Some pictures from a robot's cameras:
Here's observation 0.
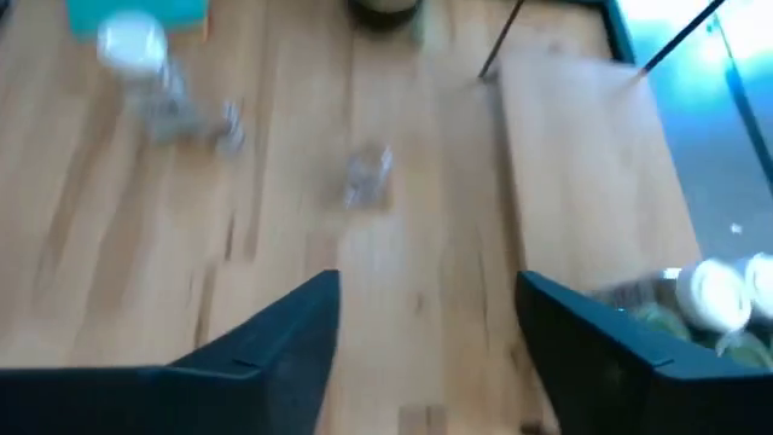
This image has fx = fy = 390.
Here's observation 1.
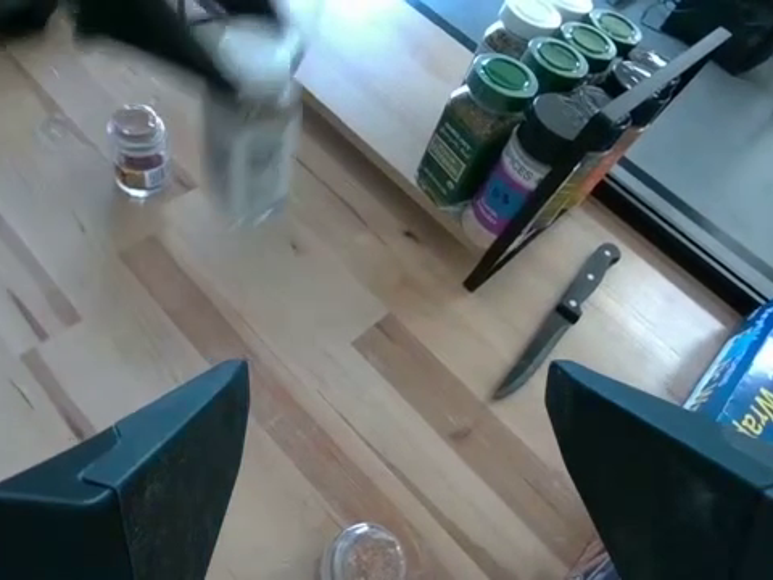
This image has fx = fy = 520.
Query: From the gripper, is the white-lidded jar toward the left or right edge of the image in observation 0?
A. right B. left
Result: A. right
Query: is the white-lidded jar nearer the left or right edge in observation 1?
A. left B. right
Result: B. right
